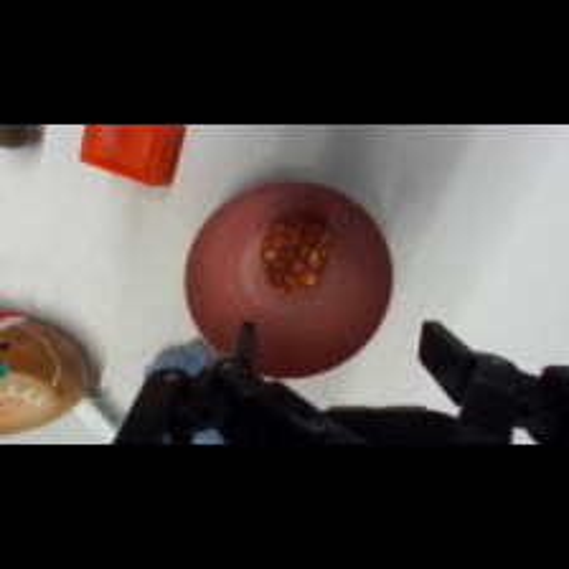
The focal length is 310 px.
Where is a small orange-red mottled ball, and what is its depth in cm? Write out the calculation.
Pixel: (295, 252)
Edge pixels: (294, 219), (294, 293)
Span in pixels = 293 - 219 = 74 px
Real span ≈ 6.9 cm
Distance from the camera = focal length * real span / span in pixels = 310 * 6.9 / 74 = 28.9 cm
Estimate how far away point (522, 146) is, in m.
0.292
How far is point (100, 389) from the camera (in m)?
0.343
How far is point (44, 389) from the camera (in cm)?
26.7
